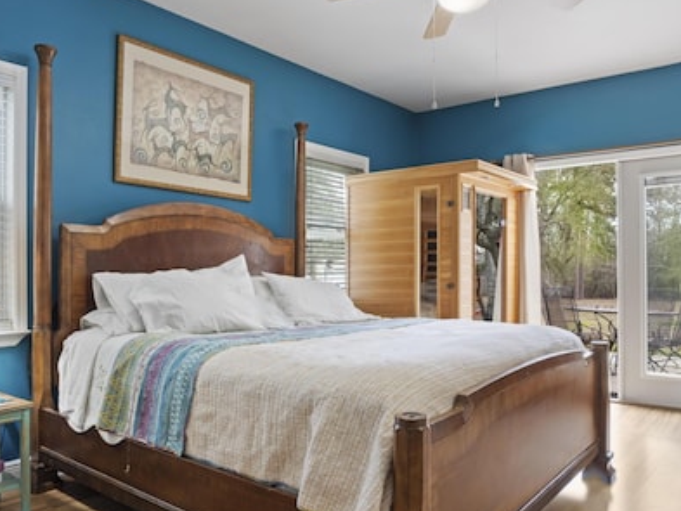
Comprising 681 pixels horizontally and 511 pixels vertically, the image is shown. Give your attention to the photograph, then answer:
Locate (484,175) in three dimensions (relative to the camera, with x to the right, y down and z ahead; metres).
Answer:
(1.10, -0.61, 4.57)

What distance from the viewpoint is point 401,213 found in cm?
466

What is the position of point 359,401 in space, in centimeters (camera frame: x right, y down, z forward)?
(5, 41, 165)

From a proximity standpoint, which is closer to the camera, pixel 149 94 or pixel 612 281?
pixel 149 94

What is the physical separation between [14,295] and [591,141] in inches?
171

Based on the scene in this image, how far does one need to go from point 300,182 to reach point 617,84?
106 inches

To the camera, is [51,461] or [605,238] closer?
[51,461]

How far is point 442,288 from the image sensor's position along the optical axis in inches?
174

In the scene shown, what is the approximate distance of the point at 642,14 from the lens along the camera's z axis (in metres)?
3.71

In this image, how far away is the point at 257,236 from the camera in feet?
13.1

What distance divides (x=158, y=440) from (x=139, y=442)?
19 centimetres

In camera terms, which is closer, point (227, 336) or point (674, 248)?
point (227, 336)

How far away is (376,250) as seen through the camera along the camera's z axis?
15.7 ft

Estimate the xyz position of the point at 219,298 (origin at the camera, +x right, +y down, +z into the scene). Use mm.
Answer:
(-636, 227, 3053)

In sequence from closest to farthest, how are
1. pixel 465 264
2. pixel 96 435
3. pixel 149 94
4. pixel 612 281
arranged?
pixel 96 435
pixel 149 94
pixel 465 264
pixel 612 281

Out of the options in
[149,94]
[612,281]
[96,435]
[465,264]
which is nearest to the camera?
[96,435]

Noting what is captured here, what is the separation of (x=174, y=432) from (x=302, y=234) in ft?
7.87

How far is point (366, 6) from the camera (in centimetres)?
358

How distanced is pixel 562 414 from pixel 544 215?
3.67 m

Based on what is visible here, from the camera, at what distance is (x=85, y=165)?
320 cm

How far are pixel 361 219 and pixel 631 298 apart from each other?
2256 millimetres

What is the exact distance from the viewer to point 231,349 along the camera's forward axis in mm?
2209

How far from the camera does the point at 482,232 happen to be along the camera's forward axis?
4.77 meters
